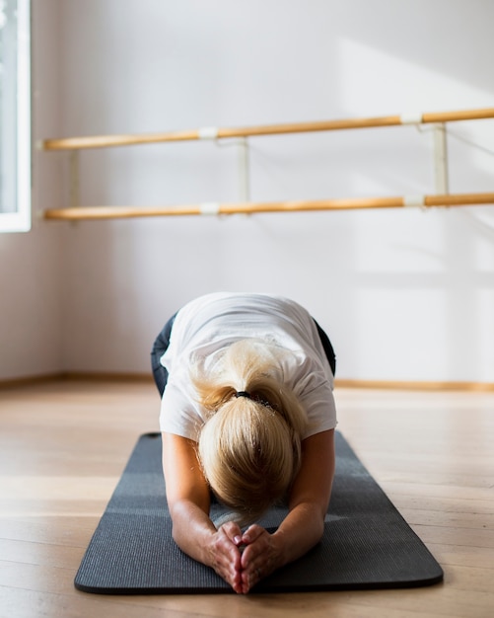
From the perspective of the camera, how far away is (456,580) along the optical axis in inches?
41.3

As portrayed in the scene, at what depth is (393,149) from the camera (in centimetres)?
326

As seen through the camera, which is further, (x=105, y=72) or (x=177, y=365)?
(x=105, y=72)

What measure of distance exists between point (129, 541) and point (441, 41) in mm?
2699

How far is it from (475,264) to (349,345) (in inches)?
25.7

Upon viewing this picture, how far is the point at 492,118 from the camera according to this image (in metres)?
3.08

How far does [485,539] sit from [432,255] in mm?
2108

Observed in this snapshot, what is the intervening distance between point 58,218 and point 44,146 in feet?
1.17

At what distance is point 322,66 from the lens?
132 inches

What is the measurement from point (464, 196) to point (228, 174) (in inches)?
45.1

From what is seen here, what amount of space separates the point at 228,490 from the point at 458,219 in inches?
93.8

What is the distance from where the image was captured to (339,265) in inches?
131

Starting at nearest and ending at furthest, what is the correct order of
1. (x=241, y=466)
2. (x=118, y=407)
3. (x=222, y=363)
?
(x=241, y=466)
(x=222, y=363)
(x=118, y=407)

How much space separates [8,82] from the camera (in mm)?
3400

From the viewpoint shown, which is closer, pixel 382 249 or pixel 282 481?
pixel 282 481

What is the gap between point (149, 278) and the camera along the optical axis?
142 inches

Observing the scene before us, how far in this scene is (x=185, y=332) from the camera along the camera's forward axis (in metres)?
1.56

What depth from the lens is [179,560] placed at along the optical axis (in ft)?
3.74

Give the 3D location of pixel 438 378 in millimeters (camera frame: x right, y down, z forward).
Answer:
(839, 305, 3209)

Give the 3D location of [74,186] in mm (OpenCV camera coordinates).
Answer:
(-870, -619, 3691)

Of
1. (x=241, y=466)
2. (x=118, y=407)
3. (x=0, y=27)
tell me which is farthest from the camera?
(x=0, y=27)

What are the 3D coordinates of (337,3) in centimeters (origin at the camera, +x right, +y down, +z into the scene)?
(41, -138, 331)

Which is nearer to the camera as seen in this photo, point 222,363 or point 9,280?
point 222,363
